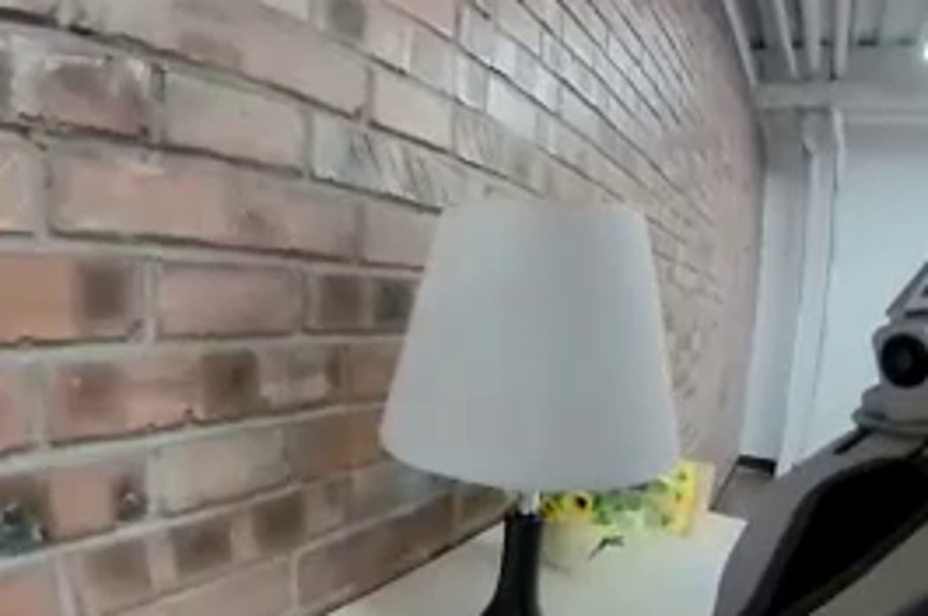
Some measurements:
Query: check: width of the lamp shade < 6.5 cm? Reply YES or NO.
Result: NO.
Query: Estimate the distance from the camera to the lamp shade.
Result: Approx. 28.6 cm.
